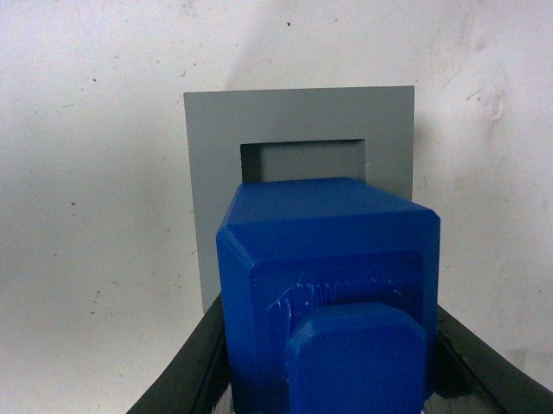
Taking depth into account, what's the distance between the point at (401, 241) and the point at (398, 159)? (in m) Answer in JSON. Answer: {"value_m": 0.09}
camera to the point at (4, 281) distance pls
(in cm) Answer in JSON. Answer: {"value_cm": 22}
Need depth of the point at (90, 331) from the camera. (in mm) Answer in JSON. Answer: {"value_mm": 227}
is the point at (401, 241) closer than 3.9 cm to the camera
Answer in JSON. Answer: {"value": false}
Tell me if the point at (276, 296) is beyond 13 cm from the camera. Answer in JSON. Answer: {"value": false}
